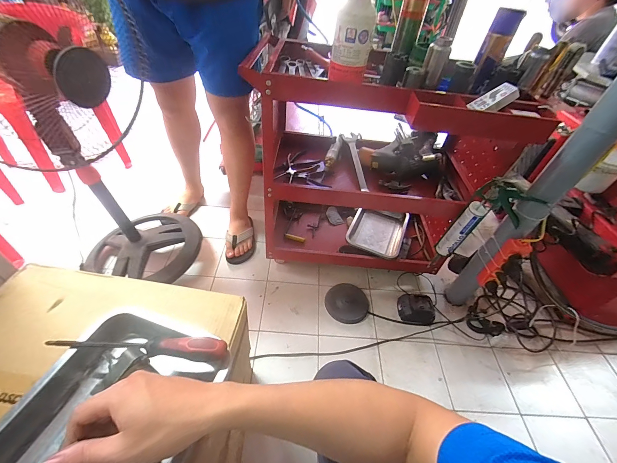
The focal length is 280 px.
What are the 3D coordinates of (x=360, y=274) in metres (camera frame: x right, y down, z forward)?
(0.206, 0.174, 1.119)

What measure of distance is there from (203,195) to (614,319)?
171.9 cm

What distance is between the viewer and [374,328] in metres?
0.963

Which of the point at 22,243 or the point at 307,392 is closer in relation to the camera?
the point at 307,392

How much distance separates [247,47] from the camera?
0.737m

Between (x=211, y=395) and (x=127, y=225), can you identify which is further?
(x=127, y=225)

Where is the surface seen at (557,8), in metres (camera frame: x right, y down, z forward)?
(1.314, -1.174, 1.472)

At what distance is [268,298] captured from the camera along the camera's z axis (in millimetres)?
1009

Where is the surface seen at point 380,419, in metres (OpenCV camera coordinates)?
(0.077, 0.201, 0.297)

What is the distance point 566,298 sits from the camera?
107.4cm

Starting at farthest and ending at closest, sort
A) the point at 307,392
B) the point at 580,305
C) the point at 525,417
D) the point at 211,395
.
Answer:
the point at 580,305 → the point at 525,417 → the point at 307,392 → the point at 211,395

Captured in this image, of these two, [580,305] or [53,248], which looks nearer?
[580,305]

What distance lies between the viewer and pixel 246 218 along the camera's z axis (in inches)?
46.24

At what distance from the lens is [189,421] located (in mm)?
252

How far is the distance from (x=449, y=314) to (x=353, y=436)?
0.871 metres

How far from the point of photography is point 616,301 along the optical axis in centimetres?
95.7

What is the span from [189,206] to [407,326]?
1.016 m

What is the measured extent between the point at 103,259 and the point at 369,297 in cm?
98.8

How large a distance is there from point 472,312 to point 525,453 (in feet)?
2.943

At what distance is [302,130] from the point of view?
1564 mm

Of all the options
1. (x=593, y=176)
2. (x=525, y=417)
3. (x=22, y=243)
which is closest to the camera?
(x=525, y=417)

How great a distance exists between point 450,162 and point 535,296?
23.67 inches

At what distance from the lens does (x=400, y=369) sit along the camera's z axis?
2.851 feet
